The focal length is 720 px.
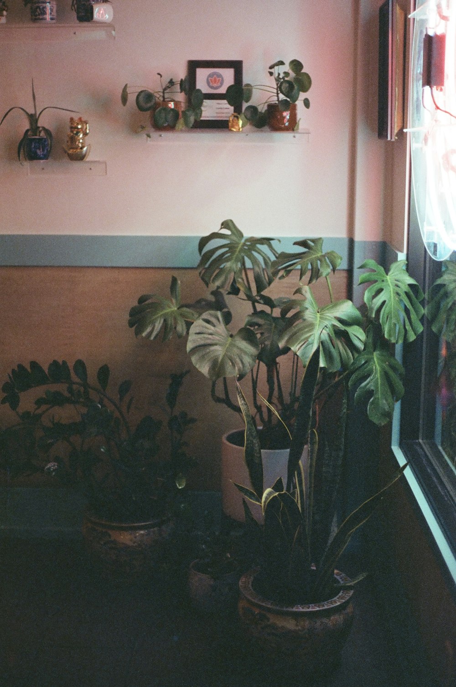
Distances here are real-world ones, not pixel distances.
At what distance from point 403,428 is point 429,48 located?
141cm

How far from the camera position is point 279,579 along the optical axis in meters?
2.34

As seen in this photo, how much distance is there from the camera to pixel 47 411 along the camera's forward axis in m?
3.26

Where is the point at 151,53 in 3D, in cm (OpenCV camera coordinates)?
(-32, -123, 302)

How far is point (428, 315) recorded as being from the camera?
98.7 inches

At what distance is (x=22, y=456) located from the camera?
11.0 ft

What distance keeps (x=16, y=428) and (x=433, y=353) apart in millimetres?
1749

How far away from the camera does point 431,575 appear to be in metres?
2.12

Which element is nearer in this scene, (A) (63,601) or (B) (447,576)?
(B) (447,576)

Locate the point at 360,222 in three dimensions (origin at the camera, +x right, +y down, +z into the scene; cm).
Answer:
(57, -52, 307)

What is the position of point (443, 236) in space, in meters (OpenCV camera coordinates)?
(0.59, -0.29, 1.96)

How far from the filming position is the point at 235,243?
9.14 feet

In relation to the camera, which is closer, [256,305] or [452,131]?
[452,131]

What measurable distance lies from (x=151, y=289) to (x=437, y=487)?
1.54 metres

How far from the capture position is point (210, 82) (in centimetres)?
300

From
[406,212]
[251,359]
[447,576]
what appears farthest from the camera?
[406,212]

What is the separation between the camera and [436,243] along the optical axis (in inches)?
80.0

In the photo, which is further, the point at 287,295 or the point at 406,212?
the point at 287,295

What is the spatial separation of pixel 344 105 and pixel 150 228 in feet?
3.23

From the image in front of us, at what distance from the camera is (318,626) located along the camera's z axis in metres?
2.17

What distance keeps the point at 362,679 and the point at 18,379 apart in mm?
1723

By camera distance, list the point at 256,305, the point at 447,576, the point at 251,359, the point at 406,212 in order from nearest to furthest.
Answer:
the point at 447,576
the point at 251,359
the point at 406,212
the point at 256,305

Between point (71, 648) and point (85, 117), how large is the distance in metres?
2.12
